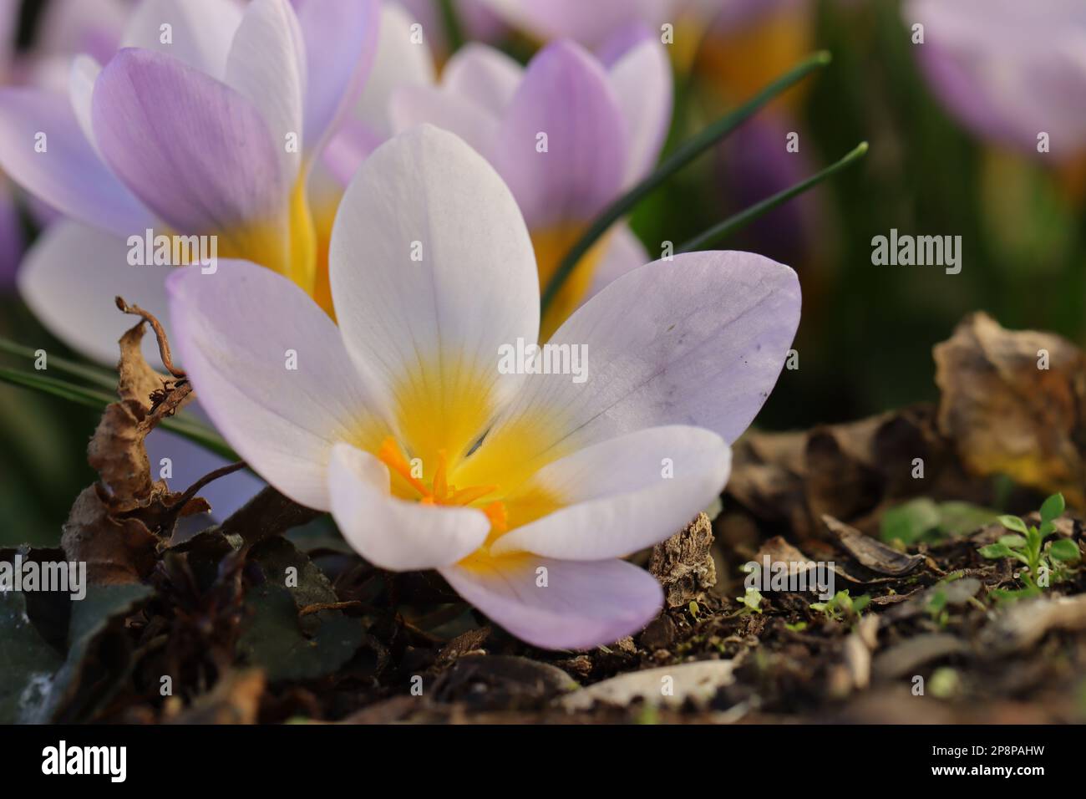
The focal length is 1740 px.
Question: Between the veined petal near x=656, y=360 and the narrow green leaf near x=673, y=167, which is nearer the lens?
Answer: the veined petal

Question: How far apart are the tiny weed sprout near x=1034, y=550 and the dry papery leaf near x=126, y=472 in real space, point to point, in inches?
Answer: 3 inches

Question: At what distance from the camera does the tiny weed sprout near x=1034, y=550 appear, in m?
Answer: 0.16 metres

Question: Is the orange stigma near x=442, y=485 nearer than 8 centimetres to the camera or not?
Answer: no

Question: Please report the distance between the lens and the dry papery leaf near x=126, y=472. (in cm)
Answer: 15 centimetres

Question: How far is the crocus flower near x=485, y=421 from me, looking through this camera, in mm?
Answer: 161 millimetres

